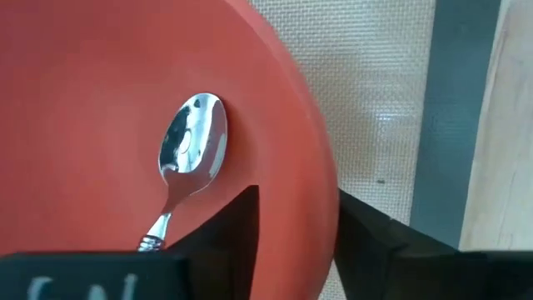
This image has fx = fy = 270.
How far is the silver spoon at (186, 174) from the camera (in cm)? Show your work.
Physical size: about 2.6 cm
Opposite edges: (159, 168), (212, 180)
Apparent size = sqrt((212 - 159)^2 + (180 - 168)^2) = 54 px
Distance from the camera = focal length * physical size / apparent size = 270 * 2.6 / 54 = 13.0 cm
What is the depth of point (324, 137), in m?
0.080
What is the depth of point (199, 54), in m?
0.117
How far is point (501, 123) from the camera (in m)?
0.122
